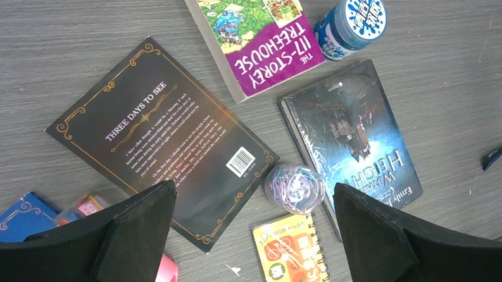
Query: I need to know whether the blue book at (x=26, y=220) is less than 6 inches from the hand's fingertips. Reply YES or NO.
Result: NO
